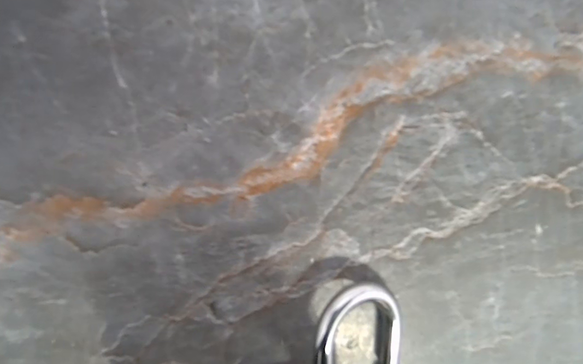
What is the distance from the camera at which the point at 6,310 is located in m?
0.080

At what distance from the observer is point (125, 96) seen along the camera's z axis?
0.080 metres

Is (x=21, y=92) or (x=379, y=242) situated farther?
(x=379, y=242)

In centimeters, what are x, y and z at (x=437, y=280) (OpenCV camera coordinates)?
(4.0, 2.6, 10.2)

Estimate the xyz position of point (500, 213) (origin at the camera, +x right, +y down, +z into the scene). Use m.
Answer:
(0.056, 0.008, 0.103)

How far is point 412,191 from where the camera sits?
9.7 cm

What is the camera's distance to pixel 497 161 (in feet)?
0.330

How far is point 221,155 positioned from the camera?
8.5 cm

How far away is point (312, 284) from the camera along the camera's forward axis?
0.095 meters

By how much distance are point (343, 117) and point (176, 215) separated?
0.148 feet

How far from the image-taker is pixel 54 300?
0.269ft

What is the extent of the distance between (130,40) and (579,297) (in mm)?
138

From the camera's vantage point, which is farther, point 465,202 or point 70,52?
point 465,202

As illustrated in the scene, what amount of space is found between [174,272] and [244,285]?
1.8cm

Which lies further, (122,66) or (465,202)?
(465,202)

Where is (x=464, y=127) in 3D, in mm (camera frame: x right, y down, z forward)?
(43, -12, 97)

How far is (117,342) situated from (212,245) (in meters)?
0.033

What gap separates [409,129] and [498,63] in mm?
26

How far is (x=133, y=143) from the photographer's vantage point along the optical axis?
8.1 cm

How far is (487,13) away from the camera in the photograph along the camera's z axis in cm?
9.4

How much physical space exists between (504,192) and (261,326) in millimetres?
73
